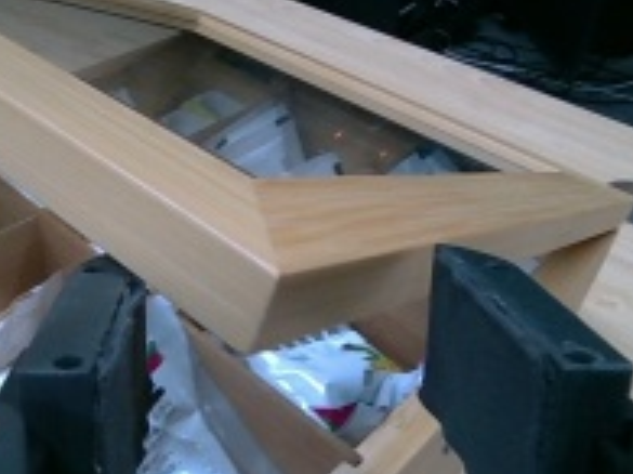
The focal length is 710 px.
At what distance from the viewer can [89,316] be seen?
0.078 metres

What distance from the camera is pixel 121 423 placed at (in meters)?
0.076

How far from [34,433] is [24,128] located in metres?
0.052

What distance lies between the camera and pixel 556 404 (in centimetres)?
7.1

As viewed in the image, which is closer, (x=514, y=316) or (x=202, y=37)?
(x=514, y=316)

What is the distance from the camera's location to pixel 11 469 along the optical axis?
5.8 cm

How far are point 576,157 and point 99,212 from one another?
41.0 cm

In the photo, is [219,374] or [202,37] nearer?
[219,374]

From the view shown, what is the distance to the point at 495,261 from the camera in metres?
0.095

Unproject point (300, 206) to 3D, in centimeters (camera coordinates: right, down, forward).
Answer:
(-0.3, -0.5, 10.6)

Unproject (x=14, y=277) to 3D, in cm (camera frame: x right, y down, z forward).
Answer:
(-10.8, 1.5, 24.2)

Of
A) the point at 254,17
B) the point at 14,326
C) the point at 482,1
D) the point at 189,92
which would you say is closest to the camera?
the point at 14,326

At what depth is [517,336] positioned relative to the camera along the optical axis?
7.7 cm

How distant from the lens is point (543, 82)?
6.539 ft

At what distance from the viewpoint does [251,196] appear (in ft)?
0.328

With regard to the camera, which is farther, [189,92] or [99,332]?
[189,92]

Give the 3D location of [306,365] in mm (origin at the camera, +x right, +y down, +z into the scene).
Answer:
(-3, 39, 214)

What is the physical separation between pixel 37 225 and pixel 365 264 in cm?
17.8

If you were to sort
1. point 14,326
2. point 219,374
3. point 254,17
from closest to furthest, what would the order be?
point 219,374, point 14,326, point 254,17

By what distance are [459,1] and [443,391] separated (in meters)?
2.113

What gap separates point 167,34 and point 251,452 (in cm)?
22.3

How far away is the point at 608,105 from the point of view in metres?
1.950

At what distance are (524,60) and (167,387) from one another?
2078mm
